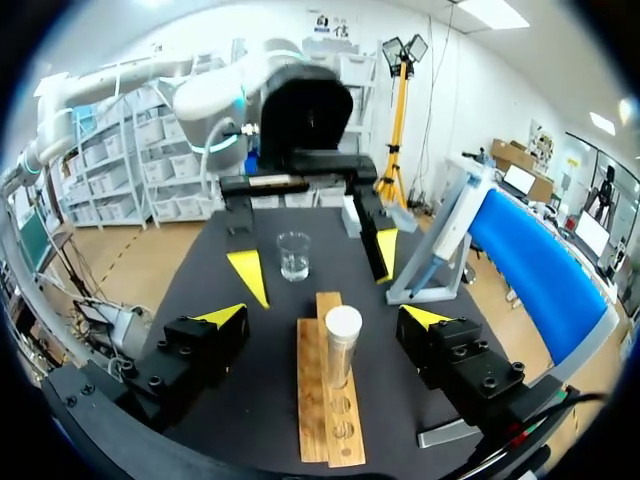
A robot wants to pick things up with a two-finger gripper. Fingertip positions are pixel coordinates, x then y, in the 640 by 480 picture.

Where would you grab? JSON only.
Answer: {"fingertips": [[273, 255], [314, 253]]}

